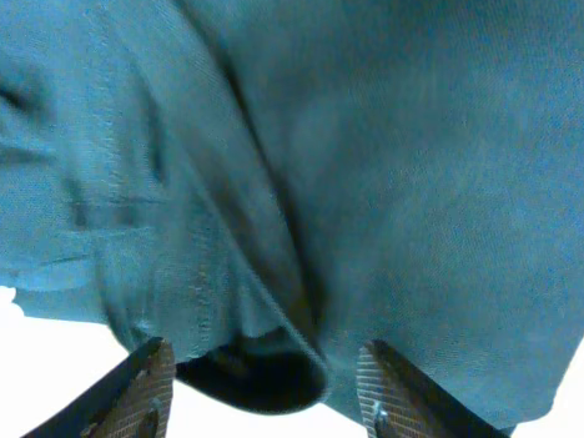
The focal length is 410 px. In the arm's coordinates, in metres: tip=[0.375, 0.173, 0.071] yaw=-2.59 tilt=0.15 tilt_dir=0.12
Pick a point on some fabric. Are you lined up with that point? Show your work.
Fabric: pixel (277, 175)
Going straight down, the gripper lands at: (285, 257)
Gap right in the image: about -0.004 m
Gap up in the image: about 0.028 m
Image right, in the arm's axes = (cos(yaw), sin(yaw)) = (cos(-2.59), sin(-2.59)) = (-0.852, -0.524)
Image up, in the arm's axes = (-sin(yaw), cos(yaw)) = (0.524, -0.852)
Move = gap right * image right + gap up * image up = -0.004 * (-0.852, -0.524) + 0.028 * (0.524, -0.852) = (0.018, -0.022) m
New position = tip + move = (0.375, 0.173) + (0.018, -0.022) = (0.393, 0.151) m
Distance to move = sqrt(0.018^2 + (-0.022)^2) = 0.028 m
Lined up (within 0.02 m)? 0.028 >= 0.02, so no
